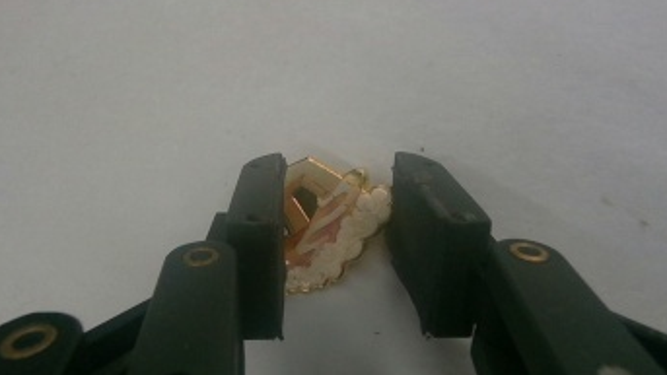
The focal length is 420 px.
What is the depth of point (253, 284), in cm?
7.8
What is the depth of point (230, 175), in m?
0.127
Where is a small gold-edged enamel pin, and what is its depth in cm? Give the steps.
Pixel: (335, 208)
Opposite edges: (337, 173), (337, 280)
Apparent size = 280 - 173 = 107 px
Physical size ~ 2.5 cm
Depth = focal length * physical size / apparent size = 420 * 2.5 / 107 = 9.8 cm
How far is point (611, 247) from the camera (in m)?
0.102
